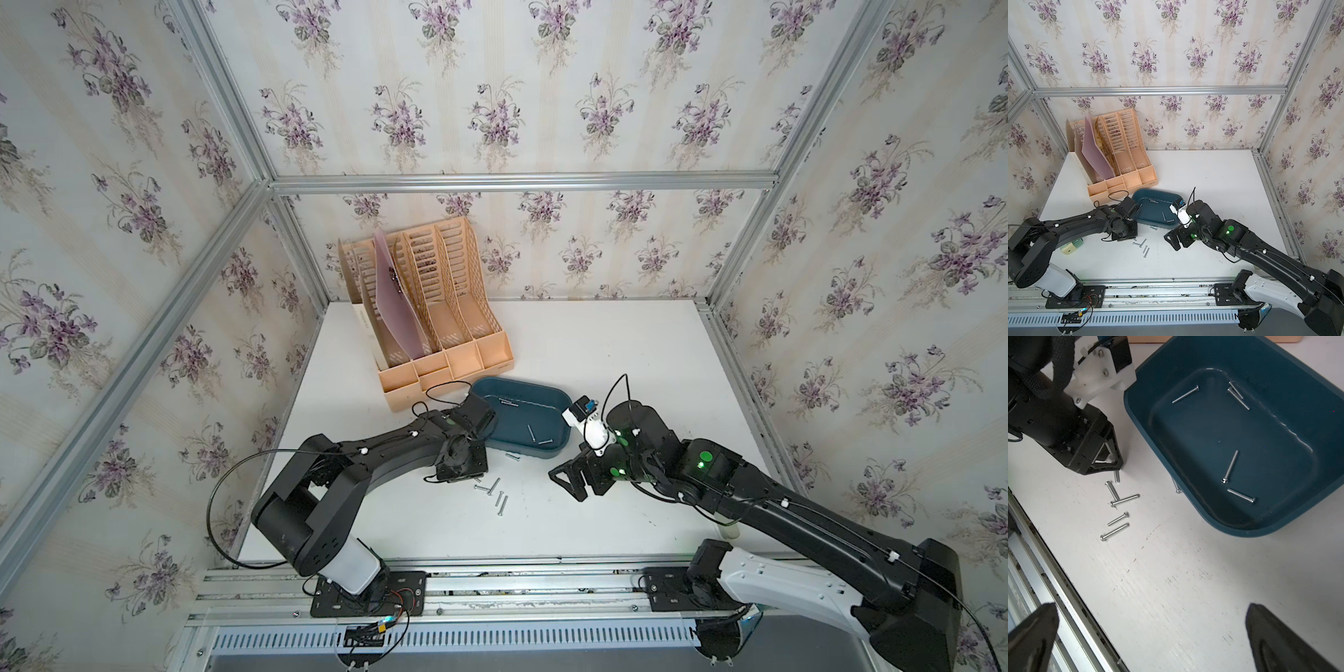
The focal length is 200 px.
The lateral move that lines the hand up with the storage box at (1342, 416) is 18 centimetres to the right.
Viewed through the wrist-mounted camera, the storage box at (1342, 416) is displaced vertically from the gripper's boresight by 7 centimetres up.
